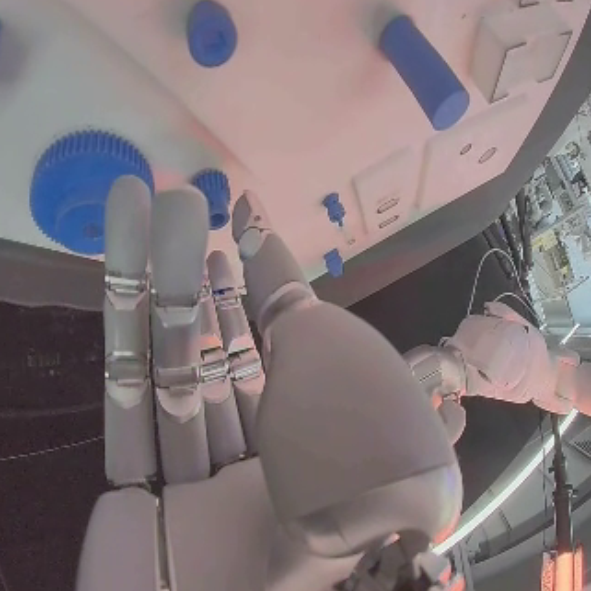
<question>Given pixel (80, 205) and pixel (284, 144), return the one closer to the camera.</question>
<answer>pixel (80, 205)</answer>
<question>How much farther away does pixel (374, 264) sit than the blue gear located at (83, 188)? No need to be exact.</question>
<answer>37 cm, approximately.</answer>
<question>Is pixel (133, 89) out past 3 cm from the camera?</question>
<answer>yes</answer>
